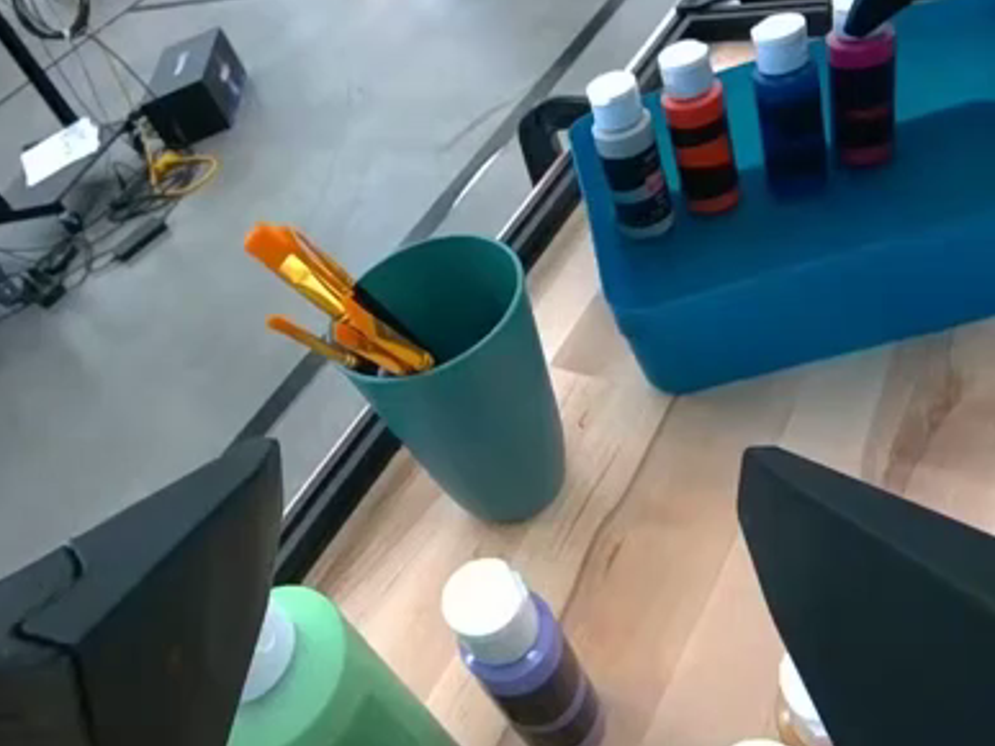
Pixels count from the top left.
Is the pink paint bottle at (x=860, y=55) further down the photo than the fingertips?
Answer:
No.
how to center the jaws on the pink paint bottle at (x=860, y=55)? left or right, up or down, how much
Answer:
212 mm to the right, then 44 mm up.
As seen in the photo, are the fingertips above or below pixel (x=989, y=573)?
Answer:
Above.
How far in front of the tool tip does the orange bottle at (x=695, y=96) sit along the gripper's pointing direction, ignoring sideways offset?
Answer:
376 mm.
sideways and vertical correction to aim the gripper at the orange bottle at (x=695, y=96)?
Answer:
130 mm to the right, then 21 mm up.
